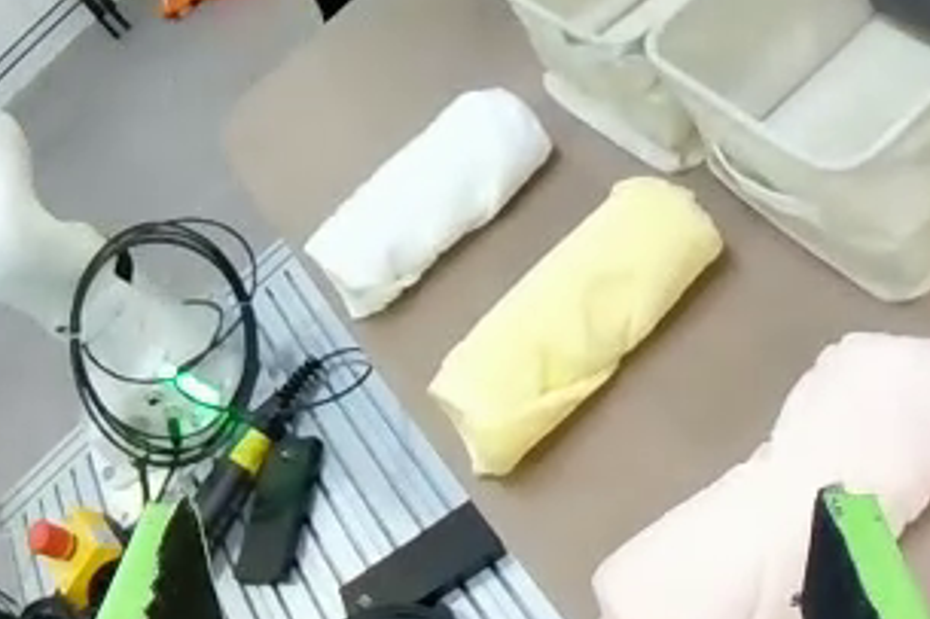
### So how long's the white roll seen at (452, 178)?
Estimated 20.9 cm.

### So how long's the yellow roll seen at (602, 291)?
Estimated 21.4 cm.

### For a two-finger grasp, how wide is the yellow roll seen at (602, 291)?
8.5 cm wide.

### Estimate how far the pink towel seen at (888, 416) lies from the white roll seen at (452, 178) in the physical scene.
That's roughly 42.8 cm.

